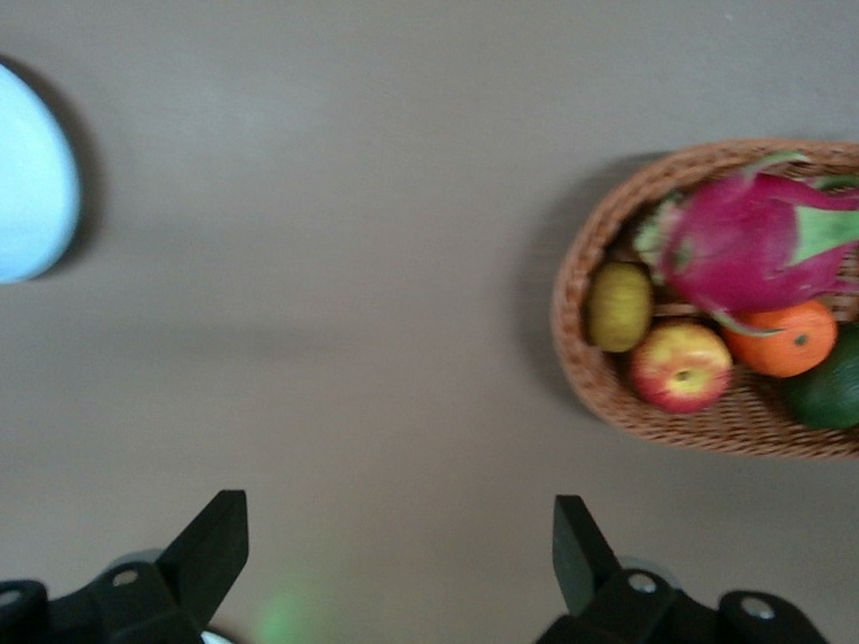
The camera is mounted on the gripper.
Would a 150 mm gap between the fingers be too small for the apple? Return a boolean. false
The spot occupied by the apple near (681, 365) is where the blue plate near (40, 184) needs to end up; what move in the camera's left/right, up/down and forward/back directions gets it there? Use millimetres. right by 532 / down by 154 / back by 61
